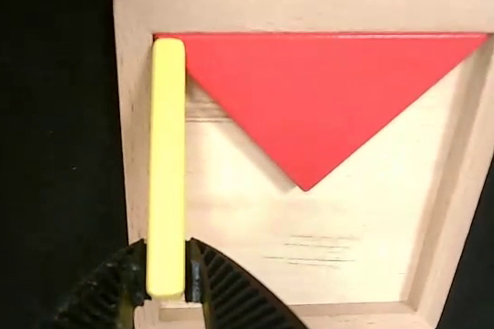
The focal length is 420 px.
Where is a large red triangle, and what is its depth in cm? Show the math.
Pixel: (320, 93)
Edges: (322, 34), (322, 179)
Span in the image = 179 - 34 = 145 px
True span ~ 4.5 cm
Distance from the camera = focal length * true span / span in the image = 420 * 4.5 / 145 = 13.0 cm
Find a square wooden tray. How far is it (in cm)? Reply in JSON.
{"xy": [274, 11], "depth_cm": 11.9}
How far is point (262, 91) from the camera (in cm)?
12.7
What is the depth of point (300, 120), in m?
0.131
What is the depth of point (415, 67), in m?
0.127
